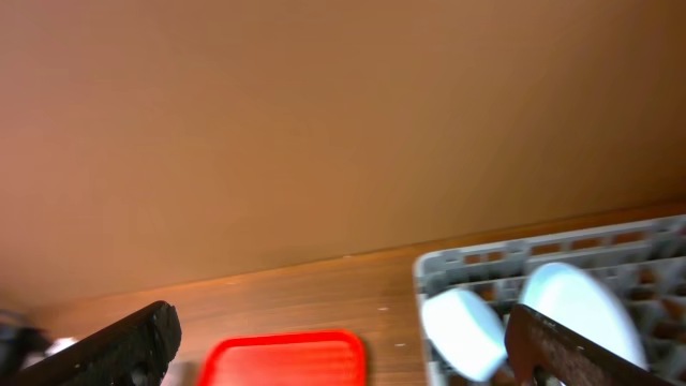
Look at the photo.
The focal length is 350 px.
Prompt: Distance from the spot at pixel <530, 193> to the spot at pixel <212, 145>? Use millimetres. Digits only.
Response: 530

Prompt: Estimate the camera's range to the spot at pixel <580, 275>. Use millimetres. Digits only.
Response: 383

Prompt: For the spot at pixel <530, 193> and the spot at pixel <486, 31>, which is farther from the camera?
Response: spot at pixel <530, 193>

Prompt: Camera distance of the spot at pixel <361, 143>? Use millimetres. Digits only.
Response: 529

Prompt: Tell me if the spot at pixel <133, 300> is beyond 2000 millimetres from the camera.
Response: No

